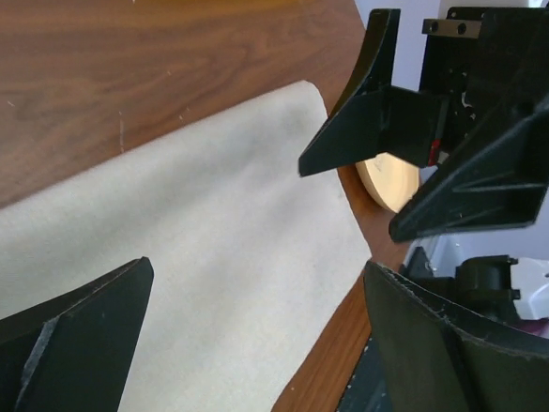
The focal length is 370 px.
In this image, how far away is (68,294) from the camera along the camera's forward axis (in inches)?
4.01

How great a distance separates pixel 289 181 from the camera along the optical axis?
0.392 meters

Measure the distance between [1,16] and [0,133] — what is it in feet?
0.239

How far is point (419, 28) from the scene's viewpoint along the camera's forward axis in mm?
619

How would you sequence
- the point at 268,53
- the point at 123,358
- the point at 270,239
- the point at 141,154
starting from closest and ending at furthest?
1. the point at 123,358
2. the point at 141,154
3. the point at 270,239
4. the point at 268,53

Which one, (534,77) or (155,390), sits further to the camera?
(155,390)

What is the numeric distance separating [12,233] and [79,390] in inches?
5.75

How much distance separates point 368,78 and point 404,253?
0.404 meters

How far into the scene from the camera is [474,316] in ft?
0.295

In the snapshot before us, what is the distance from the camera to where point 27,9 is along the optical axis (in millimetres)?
228

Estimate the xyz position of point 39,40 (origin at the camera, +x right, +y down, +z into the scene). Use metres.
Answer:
(-0.149, -0.105, 0.230)

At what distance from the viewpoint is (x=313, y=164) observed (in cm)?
25.5

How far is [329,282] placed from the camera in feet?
1.363

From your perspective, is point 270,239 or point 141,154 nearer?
point 141,154

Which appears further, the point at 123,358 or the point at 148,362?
the point at 148,362

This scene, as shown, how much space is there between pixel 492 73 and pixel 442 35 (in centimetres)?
4.9

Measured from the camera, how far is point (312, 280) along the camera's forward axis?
0.394 metres

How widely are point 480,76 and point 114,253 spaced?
24.8cm

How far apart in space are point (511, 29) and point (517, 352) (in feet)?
0.611

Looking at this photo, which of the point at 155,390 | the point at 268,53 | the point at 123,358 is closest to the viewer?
the point at 123,358

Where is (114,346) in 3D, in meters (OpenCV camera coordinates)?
(-0.050, 0.044, 0.113)

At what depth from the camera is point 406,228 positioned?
17.7 centimetres

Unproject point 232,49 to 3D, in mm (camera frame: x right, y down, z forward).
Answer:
(-42, -156, 364)
